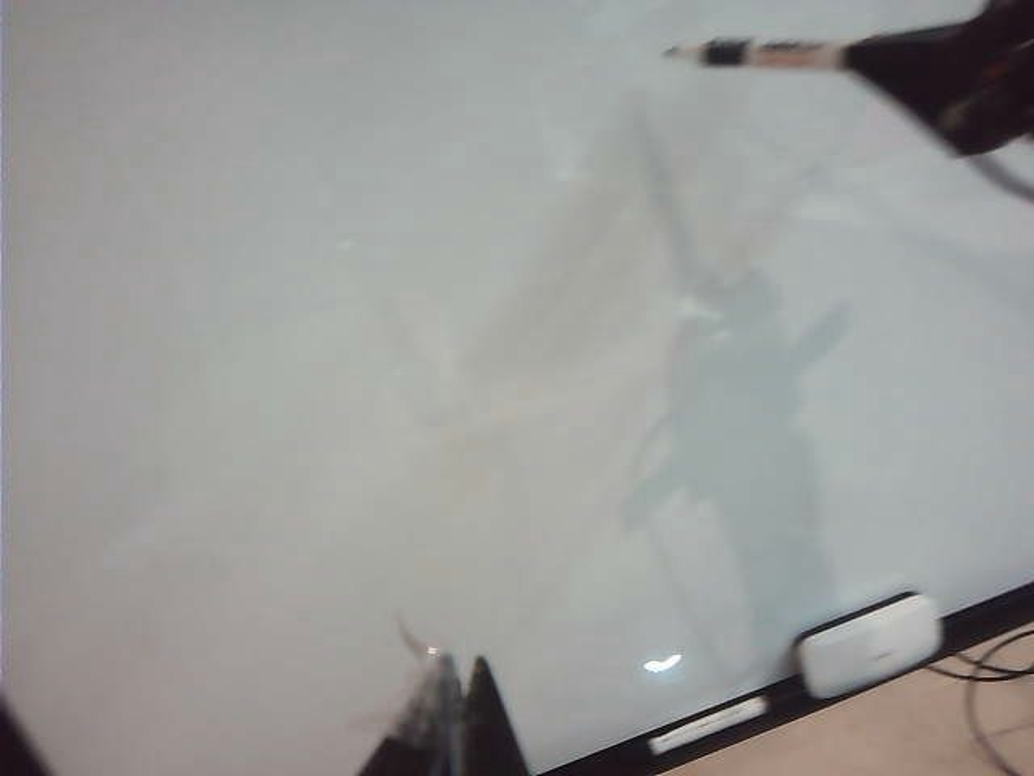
Give an estimate of the distance between the whiteboard seen at column 325, row 324 and the box seen at column 871, row 645. Measure in cm. Roughly is fine.
Measured in 3D, the distance from the whiteboard to the box is 54 centimetres.
Looking at the picture, what's the actual width of the box? Measure in cm. Roughly is fine.
The physical width of the box comes out to 7 centimetres.
What does the box measure lengthwise? Measure in cm. Roughly is fine.
The maximum extent of the box is roughly 14 centimetres.
Of the two, the whiteboard and the box, which one is farther back?
Of the whiteboard and the box, the one with the larger depth is the box.
